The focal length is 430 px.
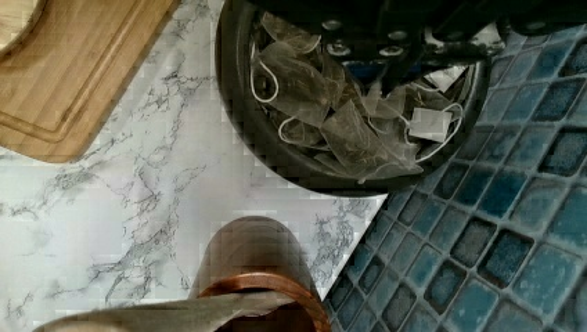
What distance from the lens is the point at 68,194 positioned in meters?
0.355

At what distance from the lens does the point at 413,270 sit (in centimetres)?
30.5

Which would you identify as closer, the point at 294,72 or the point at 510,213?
the point at 294,72

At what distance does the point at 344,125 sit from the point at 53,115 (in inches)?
9.41

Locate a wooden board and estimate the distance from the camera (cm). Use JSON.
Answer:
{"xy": [76, 62], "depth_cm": 33.0}

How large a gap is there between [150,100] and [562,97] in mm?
300

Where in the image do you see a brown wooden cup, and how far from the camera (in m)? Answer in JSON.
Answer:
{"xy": [252, 266], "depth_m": 0.241}

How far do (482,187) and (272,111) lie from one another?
15.4 centimetres

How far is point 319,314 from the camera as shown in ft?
0.783

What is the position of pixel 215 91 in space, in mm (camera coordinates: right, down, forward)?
(-72, -59, 361)

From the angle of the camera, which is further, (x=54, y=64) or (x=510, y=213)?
(x=54, y=64)

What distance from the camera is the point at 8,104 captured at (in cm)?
32.8

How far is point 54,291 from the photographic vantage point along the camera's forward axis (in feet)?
1.182

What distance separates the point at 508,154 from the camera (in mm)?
277

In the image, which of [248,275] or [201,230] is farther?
[201,230]

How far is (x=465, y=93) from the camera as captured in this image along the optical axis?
237mm

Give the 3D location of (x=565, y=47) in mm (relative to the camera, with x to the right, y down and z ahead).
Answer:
(177, -76, 286)

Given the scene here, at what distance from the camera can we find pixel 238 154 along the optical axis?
0.368 meters

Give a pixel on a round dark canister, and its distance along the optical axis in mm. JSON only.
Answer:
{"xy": [238, 104], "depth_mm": 231}

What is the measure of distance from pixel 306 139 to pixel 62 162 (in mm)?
218
